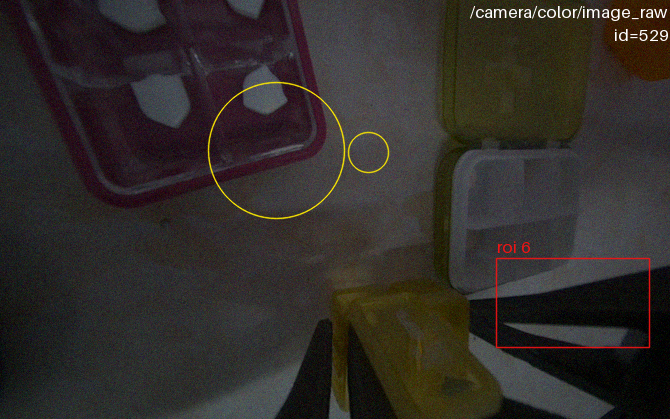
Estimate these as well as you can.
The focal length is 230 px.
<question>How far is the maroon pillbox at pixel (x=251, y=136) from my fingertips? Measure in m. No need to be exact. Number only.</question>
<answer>0.08</answer>
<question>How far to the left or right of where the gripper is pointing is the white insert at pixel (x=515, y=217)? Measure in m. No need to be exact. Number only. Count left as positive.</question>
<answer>-0.09</answer>
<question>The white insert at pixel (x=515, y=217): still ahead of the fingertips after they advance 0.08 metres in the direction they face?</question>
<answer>No</answer>
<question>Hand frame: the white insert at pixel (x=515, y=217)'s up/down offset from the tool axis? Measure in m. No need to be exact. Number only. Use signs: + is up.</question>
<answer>+0.03</answer>
